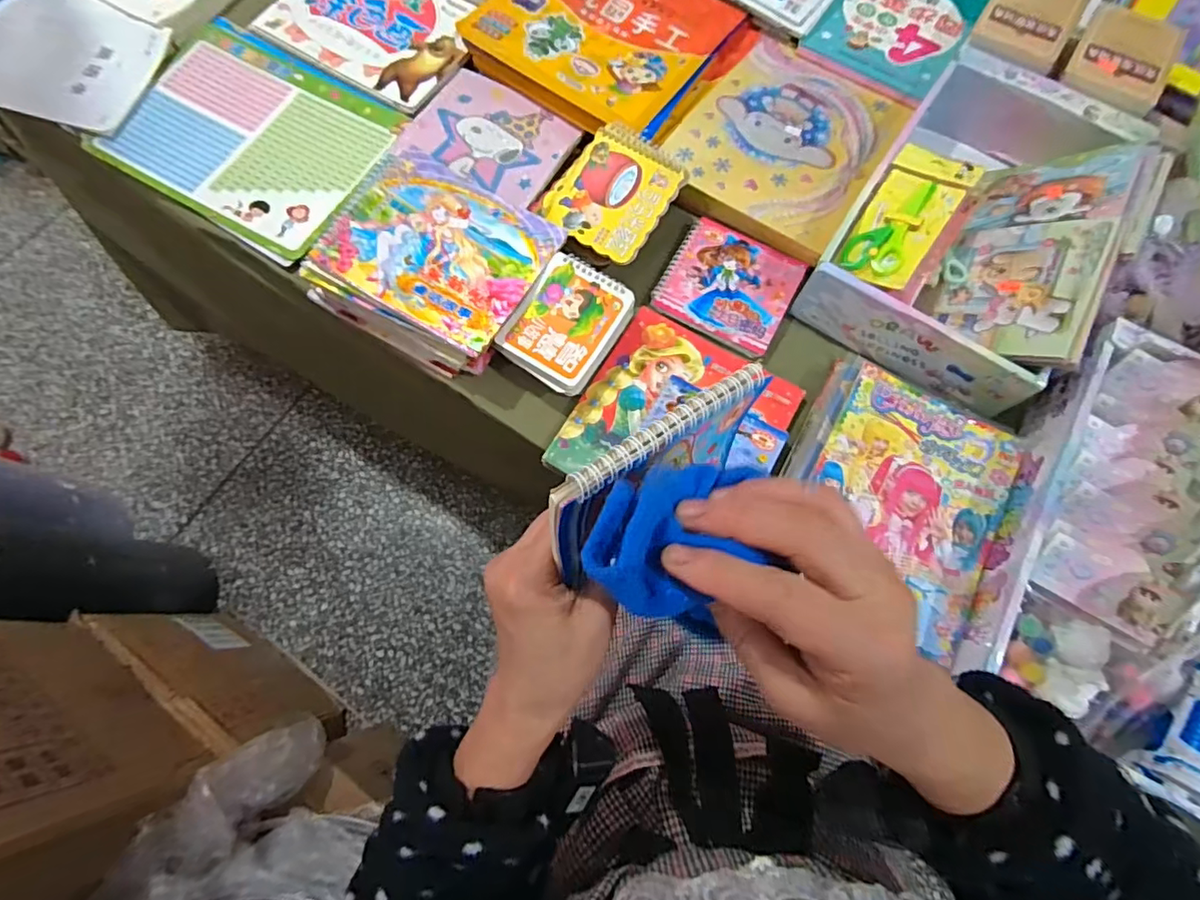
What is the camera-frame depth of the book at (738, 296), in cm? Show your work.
Edge pixels: (672, 258), (785, 314)
True span parallel to the image plane ≈ 15.2 cm
Span in pixels = √((785 − 672)² + (314 − 258)²) = 126 px
Focal length ≈ 560 px
Distance = focal length × true span ÷ span in pixels = 560 × 15.2 ÷ 126 = 67.6 cm
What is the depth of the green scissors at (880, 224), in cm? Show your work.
Edge pixels: (906, 175), (856, 273)
True span parallel to the image plane ≈ 12.3 cm
Span in pixels = √((906 − 856)² + (273 − 175)²) = 110 px
Distance = focal length × true span ÷ span in pixels = 560 × 12.3 ÷ 110 = 62.6 cm
